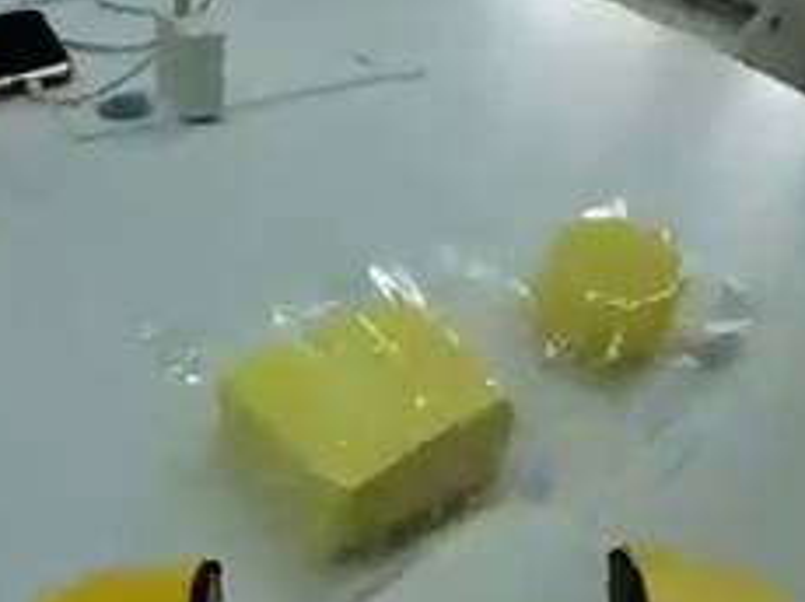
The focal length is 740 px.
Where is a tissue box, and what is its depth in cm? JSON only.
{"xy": [369, 418], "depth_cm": 24.6}
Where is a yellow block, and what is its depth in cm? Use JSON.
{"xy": [607, 285], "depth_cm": 34.2}
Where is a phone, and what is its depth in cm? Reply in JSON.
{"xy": [19, 43], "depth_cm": 53.1}
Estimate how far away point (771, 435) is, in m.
0.321
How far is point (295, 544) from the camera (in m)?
0.242
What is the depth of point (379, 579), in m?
0.235
